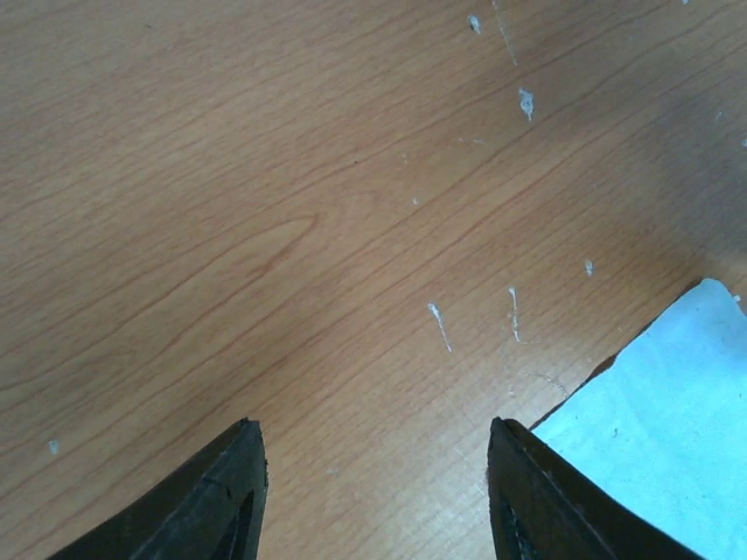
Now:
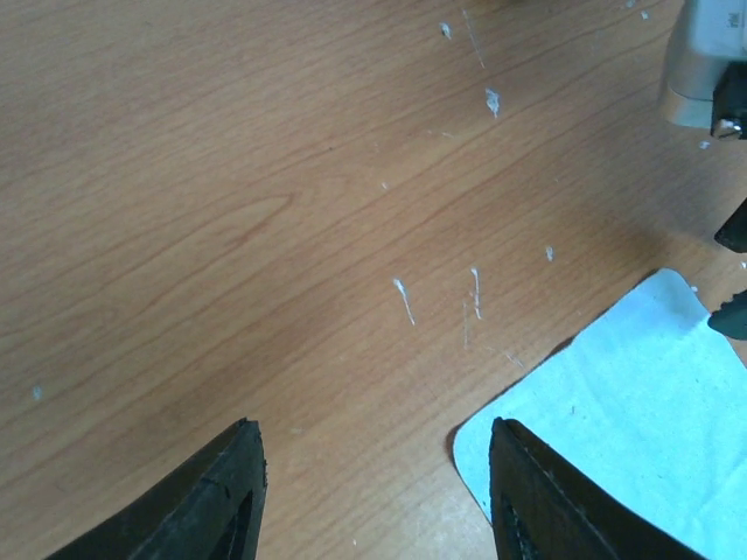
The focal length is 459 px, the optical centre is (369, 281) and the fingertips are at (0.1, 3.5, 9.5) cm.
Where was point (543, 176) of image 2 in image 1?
[581, 184]
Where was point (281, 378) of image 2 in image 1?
[314, 416]
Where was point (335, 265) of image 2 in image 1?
[366, 291]
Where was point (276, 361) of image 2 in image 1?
[307, 398]
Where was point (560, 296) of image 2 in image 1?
[601, 313]
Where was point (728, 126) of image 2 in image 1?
out of view
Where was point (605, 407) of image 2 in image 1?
[648, 428]
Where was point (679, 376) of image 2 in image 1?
[723, 391]
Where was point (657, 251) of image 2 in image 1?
[699, 259]
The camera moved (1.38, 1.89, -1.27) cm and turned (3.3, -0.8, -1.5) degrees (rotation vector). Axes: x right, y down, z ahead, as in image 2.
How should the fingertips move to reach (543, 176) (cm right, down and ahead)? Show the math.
Same point in image 1: (581, 184)
Lens distortion: small
With the camera's turn undone = (581, 184) rotated by (-3.3, 0.8, 1.5) degrees = (589, 216)
Disparity in x = 589 - 543 = 46 px
Pixels from centre = 589 - 369 = 220 px
Depth = (focal length × move right - pixels from centre × move ahead) / disparity = (459 × 1.38 - 220 × (-1.27)) / 46 = (633.42 - (-279.4)) / 46 = 912.82 / 46 = 19.8 cm
Right of the camera = (x - centre x) × depth / focal length = (543 - 369) × 19.8 / 459 = 7.5 cm
Down from the camera = (y - centre y) × depth / focal length = (176 - 281) × 19.8 / 459 = -4.5 cm
From the fingertips = (right, down, depth) - fingertips = (7.5, -4.5, 19.8) - (0.1, 3.5, 9.5) = (7.4, -8.0, 10.3) cm
Is that point where the fingertips would close? no
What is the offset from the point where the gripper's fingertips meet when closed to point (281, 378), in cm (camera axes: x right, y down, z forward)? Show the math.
Same point in image 1: (314, 416)
Lens distortion: small
With the camera's turn undone = (314, 416) rotated by (-3.3, 0.8, 1.5) degrees = (316, 444)
Disparity in y = 444 - 378 = 66 px
Pixels from centre = 444 - 281 = 163 px
Depth = (focal length × move down - pixels from centre × move ahead) / disparity = (459 × 1.89 - 163 × (-1.27)) / 66 = (867.51 - (-207.01)) / 66 = 1074.52 / 66 = 16.3 cm
Right of the camera = (x - centre x) × depth / focal length = (281 - 369) × 16.3 / 459 = -3.1 cm
Down from the camera = (y - centre y) × depth / focal length = (378 - 281) × 16.3 / 459 = 3.4 cm
From the fingertips = (right, down, depth) - fingertips = (-3.1, 3.4, 16.3) - (0.1, 3.5, 9.5) = (-3.2, -0.1, 6.8) cm
Is that point where the fingertips would close? no
